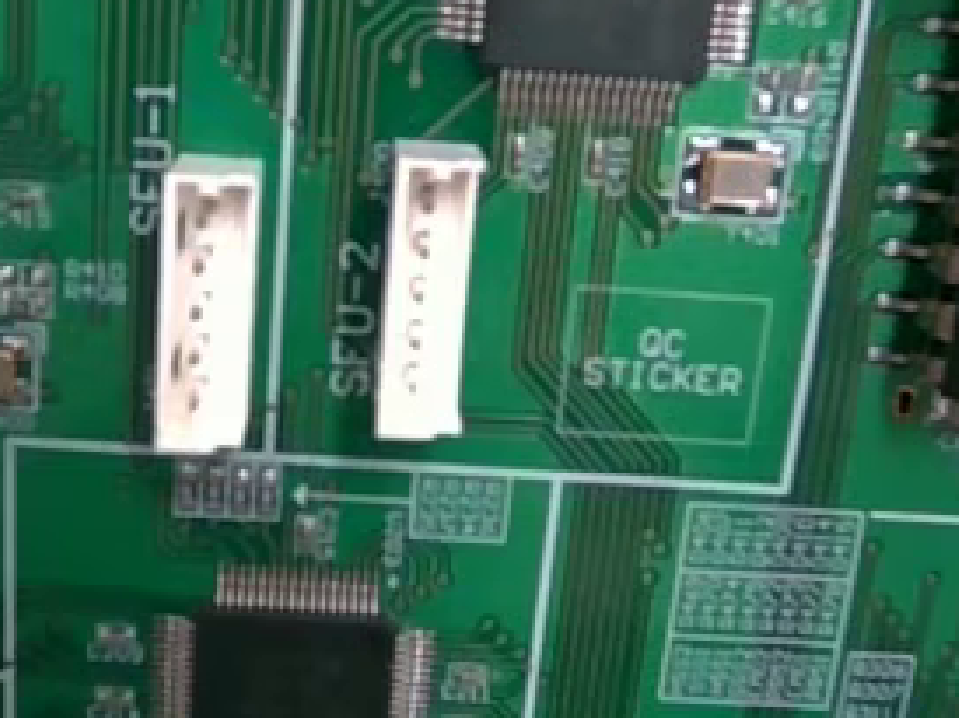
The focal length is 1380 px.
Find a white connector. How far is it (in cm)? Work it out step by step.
Location: (432, 215)
Endpoints: (418, 438), (440, 145)
Size in the image = √((440 - 418)² + (438 - 145)²) = 294 px
True size ≈ 1.3 cm
Depth = focal length × true size / size in the image = 1380 × 1.3 / 294 = 6.1 cm
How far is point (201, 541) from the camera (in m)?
0.07
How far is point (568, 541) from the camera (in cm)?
6.7
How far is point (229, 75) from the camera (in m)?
0.06
